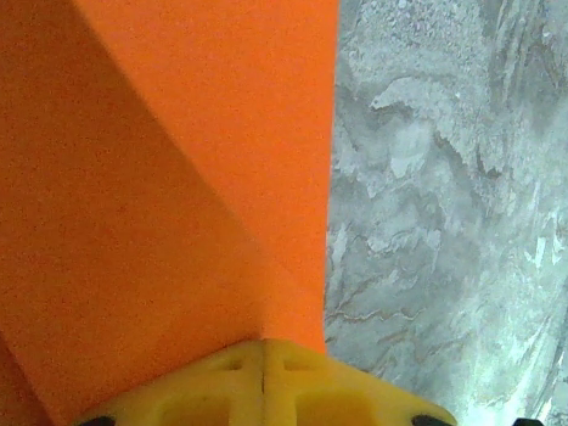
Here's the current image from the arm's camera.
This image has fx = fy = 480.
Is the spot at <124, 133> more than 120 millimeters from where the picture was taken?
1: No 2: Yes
1
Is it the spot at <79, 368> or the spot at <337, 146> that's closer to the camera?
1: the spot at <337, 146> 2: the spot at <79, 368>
2
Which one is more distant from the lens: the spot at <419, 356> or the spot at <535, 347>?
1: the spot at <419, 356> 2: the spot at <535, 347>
2
